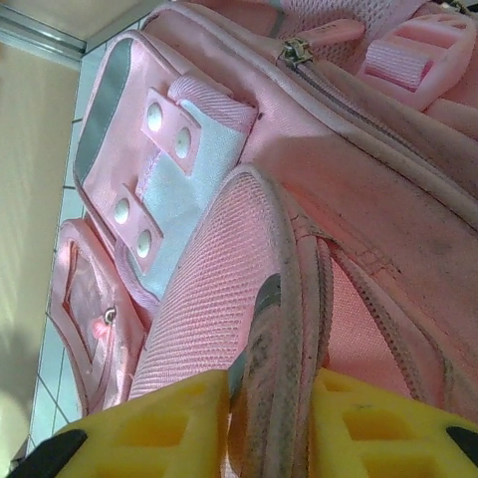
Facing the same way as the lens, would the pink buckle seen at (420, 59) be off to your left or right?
right
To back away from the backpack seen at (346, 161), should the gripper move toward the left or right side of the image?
left
